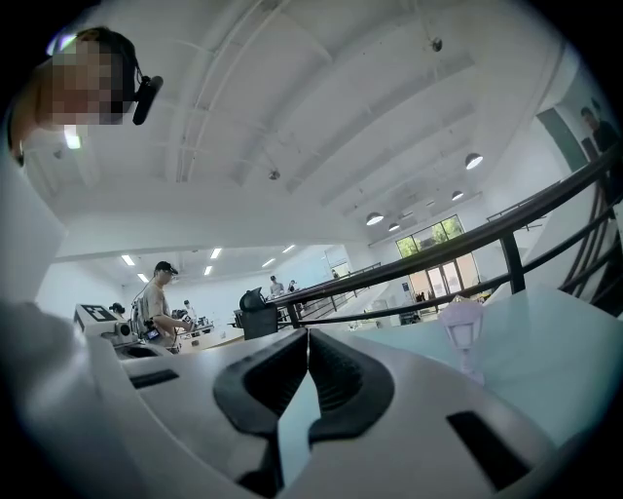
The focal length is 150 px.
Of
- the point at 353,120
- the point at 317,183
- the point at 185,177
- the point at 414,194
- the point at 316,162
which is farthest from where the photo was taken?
the point at 414,194

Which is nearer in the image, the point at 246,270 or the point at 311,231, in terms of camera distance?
the point at 311,231

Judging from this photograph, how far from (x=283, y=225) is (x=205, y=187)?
1.844 metres

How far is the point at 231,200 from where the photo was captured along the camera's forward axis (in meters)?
2.594

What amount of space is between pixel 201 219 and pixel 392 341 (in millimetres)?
2900

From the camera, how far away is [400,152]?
304.8 cm

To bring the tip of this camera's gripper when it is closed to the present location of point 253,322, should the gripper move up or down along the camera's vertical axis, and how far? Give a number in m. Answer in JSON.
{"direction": "down", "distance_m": 0.517}

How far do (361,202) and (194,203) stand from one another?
4.978 meters

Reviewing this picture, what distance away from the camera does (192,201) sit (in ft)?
6.709

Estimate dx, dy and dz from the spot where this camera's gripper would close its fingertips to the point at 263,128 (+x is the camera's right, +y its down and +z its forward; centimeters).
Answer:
(-79.2, -209.8, 178.9)

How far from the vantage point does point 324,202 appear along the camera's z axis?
183.72 inches

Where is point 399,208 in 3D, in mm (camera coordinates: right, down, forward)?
(3606, -1864, 5376)

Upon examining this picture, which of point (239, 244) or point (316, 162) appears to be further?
point (316, 162)

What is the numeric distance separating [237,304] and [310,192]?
470.2cm

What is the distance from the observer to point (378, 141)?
2829 mm

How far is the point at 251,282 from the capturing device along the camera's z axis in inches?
203.21

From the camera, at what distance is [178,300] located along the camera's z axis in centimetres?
391.3

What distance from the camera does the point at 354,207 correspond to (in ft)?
17.072

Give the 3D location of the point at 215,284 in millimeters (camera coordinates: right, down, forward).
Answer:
(-3619, 1157, 4844)

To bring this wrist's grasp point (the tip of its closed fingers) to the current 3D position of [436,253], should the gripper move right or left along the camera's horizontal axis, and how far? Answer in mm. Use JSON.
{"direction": "right", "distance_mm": 527}

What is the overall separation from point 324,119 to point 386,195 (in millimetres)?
3812

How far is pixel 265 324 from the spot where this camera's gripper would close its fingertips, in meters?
1.086

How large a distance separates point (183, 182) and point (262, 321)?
275.7 centimetres

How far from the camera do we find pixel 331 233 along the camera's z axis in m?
4.711

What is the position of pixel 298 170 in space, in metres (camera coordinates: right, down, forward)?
(-0.333, -1.997, 3.227)

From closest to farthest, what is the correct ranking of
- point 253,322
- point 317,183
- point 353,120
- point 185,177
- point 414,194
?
point 253,322 → point 185,177 → point 353,120 → point 317,183 → point 414,194

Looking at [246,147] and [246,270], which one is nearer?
[246,147]
